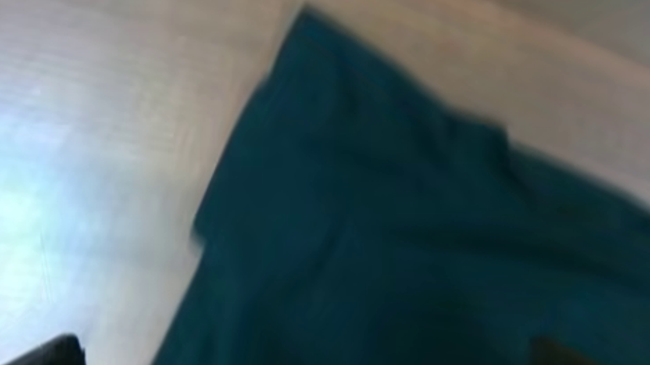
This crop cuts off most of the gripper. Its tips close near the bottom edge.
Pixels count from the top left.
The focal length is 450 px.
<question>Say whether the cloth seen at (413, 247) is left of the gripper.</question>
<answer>No.</answer>
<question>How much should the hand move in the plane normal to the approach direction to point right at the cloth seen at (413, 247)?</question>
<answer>Right by 0.066 m, down by 0.079 m.</answer>
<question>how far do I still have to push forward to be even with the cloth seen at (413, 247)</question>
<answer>About 0.168 m.</answer>
